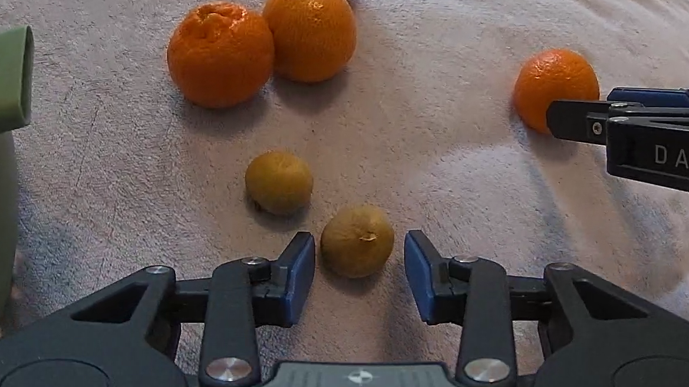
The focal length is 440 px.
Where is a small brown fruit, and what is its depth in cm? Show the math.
Position in the image: (357, 240)
Edge pixels: (357, 205), (357, 278)
Size in pixels = 278 - 205 = 73 px
Real size ≈ 2.8 cm
Depth = focal length × real size / size in pixels = 440 × 2.8 / 73 = 16.9 cm
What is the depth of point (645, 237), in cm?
21.4
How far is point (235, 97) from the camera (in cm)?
17.7
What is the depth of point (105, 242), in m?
0.146
